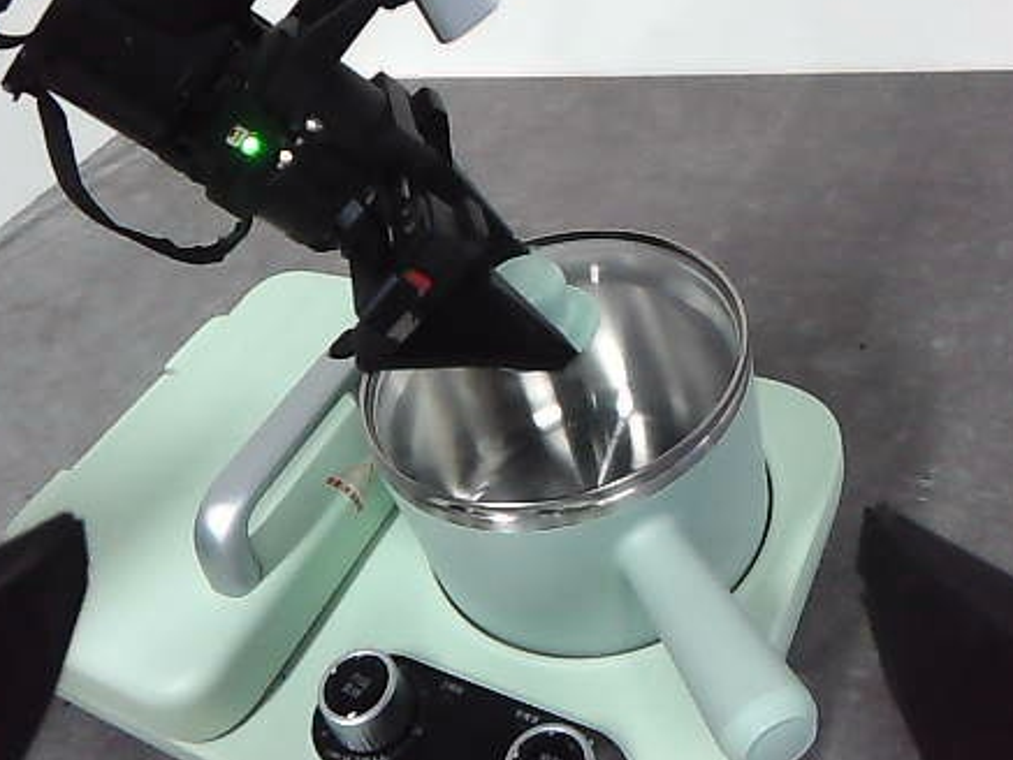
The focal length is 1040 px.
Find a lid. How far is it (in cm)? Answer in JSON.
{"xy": [490, 471], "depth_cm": 42.3}
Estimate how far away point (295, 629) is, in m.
0.45
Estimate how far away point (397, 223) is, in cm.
35.2
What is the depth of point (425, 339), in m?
0.38
